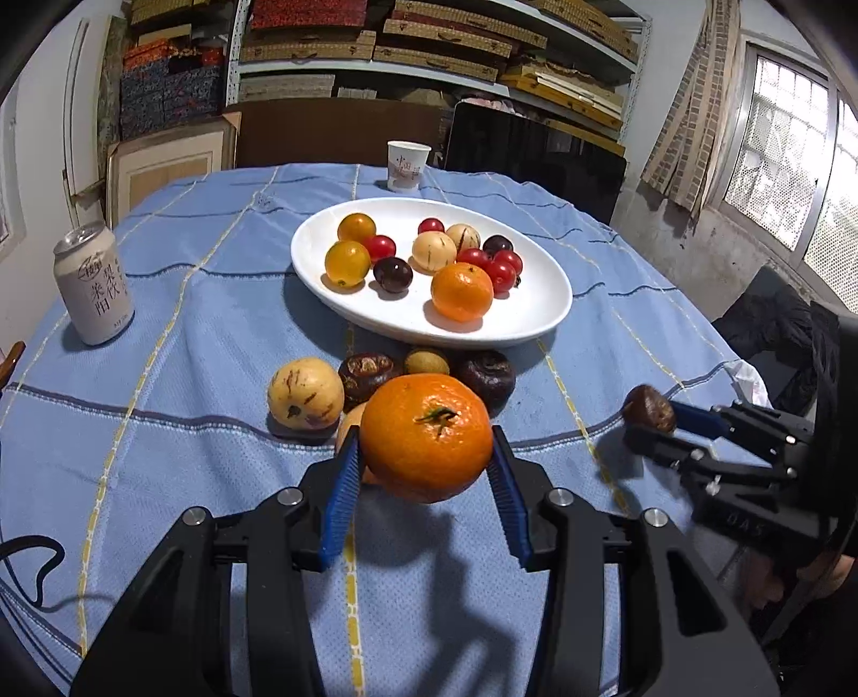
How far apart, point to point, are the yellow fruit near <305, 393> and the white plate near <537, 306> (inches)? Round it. Around 9 inches, point to point.
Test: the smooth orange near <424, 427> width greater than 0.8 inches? yep
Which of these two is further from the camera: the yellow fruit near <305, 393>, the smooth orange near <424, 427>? Probably the yellow fruit.
